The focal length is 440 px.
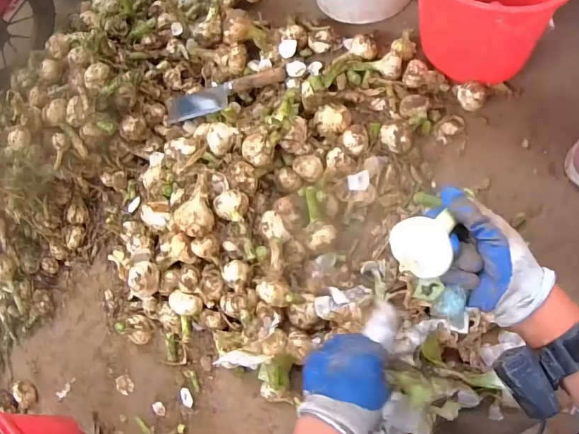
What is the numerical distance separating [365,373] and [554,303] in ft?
0.61

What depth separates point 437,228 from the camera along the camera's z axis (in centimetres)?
34.4

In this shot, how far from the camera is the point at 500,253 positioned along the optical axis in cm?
33.1

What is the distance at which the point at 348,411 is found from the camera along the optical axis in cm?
35.9

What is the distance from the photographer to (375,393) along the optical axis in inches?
15.23

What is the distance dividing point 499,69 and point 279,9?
20.67 inches

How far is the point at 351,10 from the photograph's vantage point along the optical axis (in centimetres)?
79.7

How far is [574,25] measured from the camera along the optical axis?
70.6 centimetres

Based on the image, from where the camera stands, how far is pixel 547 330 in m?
0.31

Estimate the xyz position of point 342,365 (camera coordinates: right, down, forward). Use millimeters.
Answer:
(45, 143, 402)

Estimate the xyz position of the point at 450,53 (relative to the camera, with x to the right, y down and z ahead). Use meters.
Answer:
(0.268, -0.283, 0.673)

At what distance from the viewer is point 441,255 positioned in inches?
13.34

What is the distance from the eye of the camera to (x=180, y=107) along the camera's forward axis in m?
0.85

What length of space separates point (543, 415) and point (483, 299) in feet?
0.40

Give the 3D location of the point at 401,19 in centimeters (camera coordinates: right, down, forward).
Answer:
(21.5, -41.2, 81.6)
